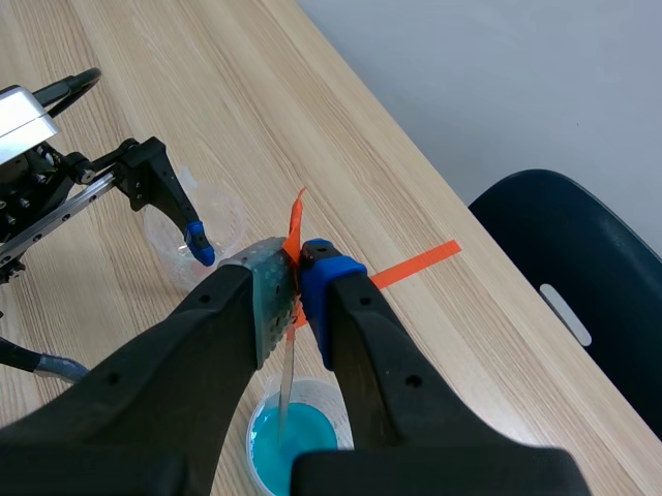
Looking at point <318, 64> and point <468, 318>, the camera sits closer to point <468, 318>.
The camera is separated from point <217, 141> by 56.2 cm.
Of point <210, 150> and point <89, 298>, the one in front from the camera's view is point <89, 298>.
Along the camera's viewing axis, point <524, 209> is 61.4 cm out.
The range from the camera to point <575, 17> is 80.5 cm.
